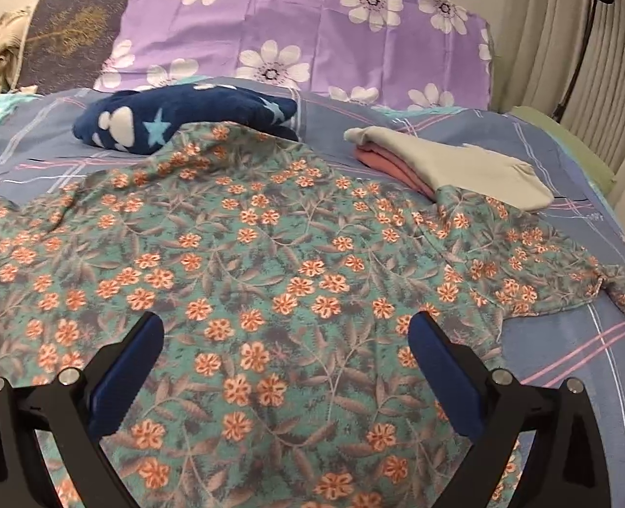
<question>Camera-to-spot at x=422, y=264 range? [cm] Tell me briefly.</question>
<answer>It's 25.4 centimeters away.</answer>
<question>Which lies at the greater depth: the teal floral shirt at x=264, y=269 or the folded navy fleece at x=186, y=117? Tell me briefly.</question>
<answer>That would be the folded navy fleece.</answer>
<question>How far is the spot at x=91, y=319 away from the teal floral shirt at x=264, y=269? [cm] Tell me briefly.</question>
<answer>Looks like 13.8 centimeters.</answer>
<question>Estimate the camera's range to the spot at x=340, y=86. [cm] Tell me briefly.</question>
<answer>It's 85.2 centimeters away.</answer>
<question>Where along the depth axis is the spot at x=251, y=19, counting from the camera? [cm] Tell me briefly.</question>
<answer>I'd say 74.2 centimeters.</answer>
<question>Find the distance between the spot at x=350, y=344 and the camera. [cm] Tell me briefly.</question>
<answer>19.5 centimeters.</answer>
<question>Where along the depth axis is the spot at x=42, y=333, counting from the camera? [cm] Tell me briefly.</question>
<answer>Estimated at 14.3 centimeters.</answer>
